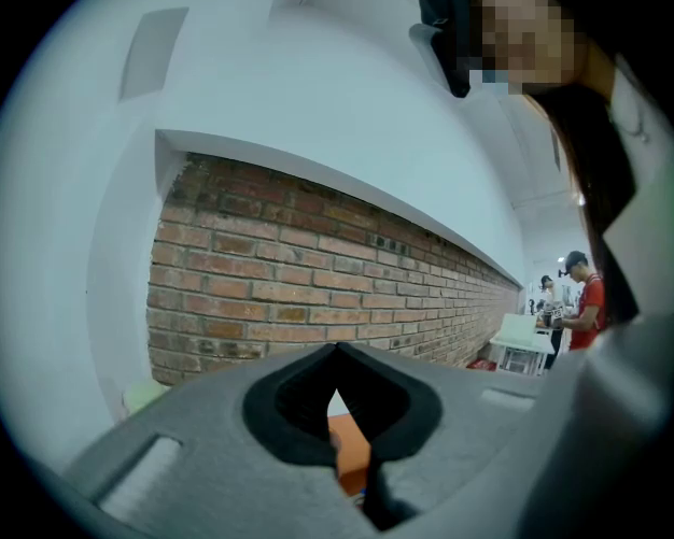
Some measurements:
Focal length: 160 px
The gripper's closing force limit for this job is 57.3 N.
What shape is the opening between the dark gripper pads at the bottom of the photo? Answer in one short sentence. The opening is pointed at the top, a bit like a narrow teardrop.
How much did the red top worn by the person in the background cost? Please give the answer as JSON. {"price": null, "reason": "The photo can't show what the red top cost."}
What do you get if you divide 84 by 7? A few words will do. It makes 12.
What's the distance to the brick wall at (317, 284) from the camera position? ~0.508m
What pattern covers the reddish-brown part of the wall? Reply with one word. Brick
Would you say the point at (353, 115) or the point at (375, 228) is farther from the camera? The point at (375, 228)
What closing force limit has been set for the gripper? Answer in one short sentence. The closing force limit is 57.3 N.
